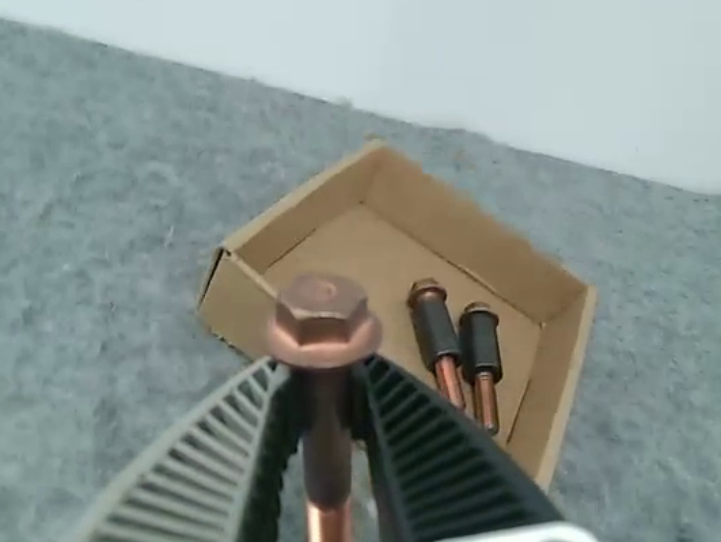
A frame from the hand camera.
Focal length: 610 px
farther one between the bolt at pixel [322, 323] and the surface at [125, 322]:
The surface at [125, 322]
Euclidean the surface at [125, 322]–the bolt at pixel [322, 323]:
17.9 cm
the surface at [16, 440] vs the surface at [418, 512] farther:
The surface at [16, 440]
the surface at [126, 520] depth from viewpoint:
8.2 cm
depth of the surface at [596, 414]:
33.5 cm
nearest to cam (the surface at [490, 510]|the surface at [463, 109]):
The surface at [490, 510]
